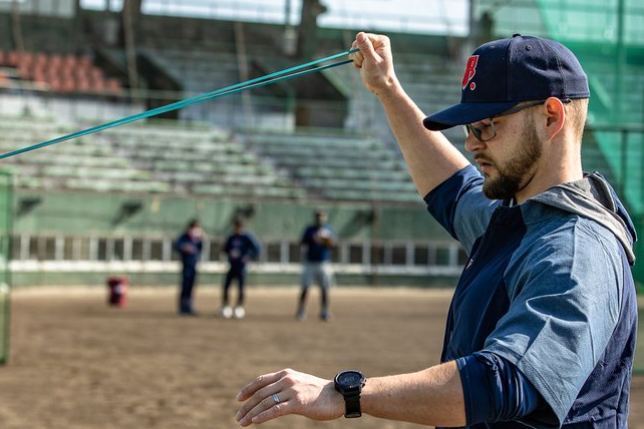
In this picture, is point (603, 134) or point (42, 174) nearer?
point (603, 134)

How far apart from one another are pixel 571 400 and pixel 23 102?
112 feet

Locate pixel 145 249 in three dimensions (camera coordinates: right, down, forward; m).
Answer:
(-4.80, 0.95, 32.16)

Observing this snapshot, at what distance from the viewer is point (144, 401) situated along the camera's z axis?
456 inches

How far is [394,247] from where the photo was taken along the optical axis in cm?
3468

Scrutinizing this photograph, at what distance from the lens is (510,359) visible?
209 cm

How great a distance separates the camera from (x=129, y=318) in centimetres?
2192

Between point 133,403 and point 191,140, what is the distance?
80.2 feet

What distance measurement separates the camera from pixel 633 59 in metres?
32.0

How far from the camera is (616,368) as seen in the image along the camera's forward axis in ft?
7.87

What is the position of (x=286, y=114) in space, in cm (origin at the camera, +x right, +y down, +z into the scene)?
(-109, -307, 3630)

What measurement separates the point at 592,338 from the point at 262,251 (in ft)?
103

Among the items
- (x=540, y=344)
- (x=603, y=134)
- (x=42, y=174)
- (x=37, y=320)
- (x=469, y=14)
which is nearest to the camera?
(x=540, y=344)

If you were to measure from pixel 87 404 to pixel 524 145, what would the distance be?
946cm

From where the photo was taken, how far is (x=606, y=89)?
28.4 metres

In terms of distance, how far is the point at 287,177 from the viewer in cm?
3569

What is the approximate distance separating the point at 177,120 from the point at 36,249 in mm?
6967

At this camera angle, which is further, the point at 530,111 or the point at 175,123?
the point at 175,123

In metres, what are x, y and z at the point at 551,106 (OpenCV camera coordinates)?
(0.48, -0.22, 2.43)

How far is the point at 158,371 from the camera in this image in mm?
13954

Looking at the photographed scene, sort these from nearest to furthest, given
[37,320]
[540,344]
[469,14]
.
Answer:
[540,344] < [37,320] < [469,14]

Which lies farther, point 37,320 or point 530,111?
point 37,320

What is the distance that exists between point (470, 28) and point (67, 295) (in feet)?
66.0
